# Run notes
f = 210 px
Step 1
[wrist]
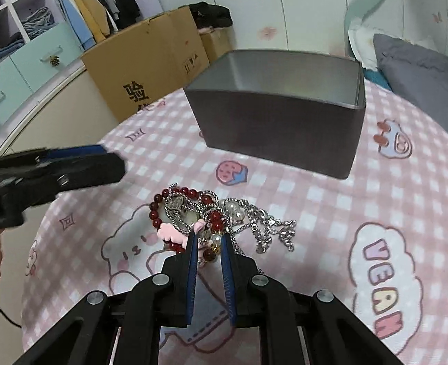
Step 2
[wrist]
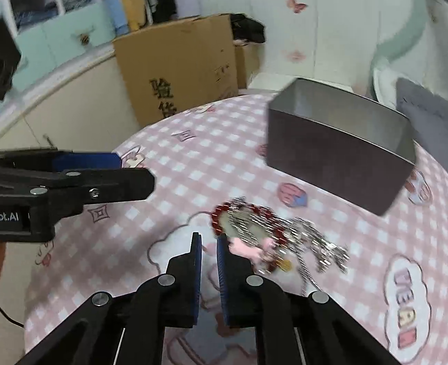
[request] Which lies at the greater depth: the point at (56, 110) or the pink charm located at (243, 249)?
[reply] The point at (56, 110)
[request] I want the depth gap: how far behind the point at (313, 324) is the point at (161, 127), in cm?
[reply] 23.0 cm
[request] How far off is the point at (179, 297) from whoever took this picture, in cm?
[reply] 7.1 cm
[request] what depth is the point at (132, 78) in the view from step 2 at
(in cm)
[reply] 81.3 cm
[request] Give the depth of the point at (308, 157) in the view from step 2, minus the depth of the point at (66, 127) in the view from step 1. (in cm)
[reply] -53.8 cm
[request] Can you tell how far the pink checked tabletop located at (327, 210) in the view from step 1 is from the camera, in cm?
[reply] 14.2 cm
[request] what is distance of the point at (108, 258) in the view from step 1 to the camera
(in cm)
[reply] 15.6 cm
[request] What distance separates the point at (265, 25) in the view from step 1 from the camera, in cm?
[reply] 102.4 cm
